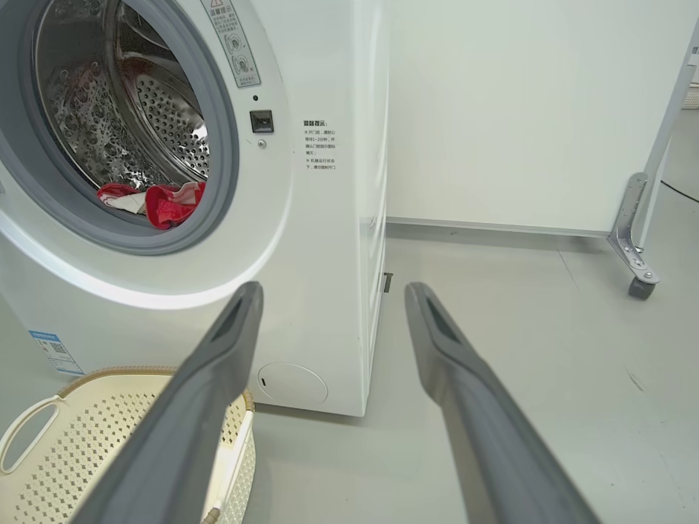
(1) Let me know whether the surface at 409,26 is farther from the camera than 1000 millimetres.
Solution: no
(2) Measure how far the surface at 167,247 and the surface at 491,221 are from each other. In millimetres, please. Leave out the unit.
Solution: 773
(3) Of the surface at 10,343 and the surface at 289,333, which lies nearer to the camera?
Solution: surface at 289,333
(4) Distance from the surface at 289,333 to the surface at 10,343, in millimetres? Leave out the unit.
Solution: 707
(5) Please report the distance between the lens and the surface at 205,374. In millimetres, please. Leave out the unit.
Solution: 68
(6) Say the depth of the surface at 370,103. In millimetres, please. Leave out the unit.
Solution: 343
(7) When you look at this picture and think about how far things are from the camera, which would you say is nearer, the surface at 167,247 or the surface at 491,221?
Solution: surface at 167,247
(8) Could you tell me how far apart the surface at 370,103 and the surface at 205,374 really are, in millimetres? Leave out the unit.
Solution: 327
